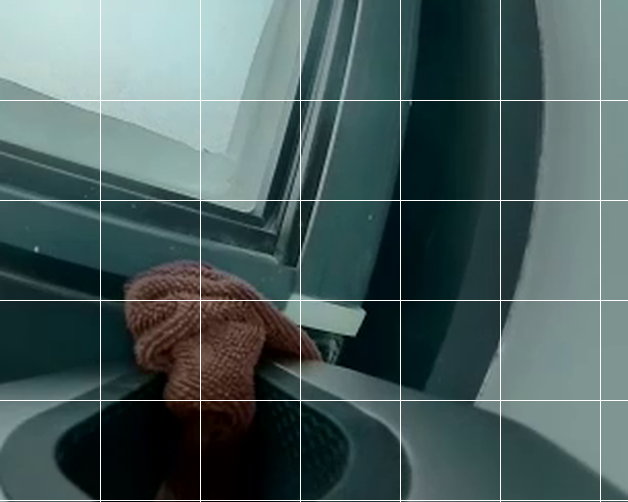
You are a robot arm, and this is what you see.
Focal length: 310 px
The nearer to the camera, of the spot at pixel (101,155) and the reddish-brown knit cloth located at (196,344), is the reddish-brown knit cloth located at (196,344).
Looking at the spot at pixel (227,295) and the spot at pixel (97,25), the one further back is the spot at pixel (97,25).
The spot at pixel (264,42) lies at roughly 16.1cm from the camera.
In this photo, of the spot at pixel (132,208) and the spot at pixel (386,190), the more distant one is the spot at pixel (386,190).
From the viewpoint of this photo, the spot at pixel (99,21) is 11.3cm away.
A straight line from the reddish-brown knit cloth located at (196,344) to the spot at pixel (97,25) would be 17.2cm long.
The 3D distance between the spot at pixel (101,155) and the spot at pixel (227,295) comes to 11.0cm.
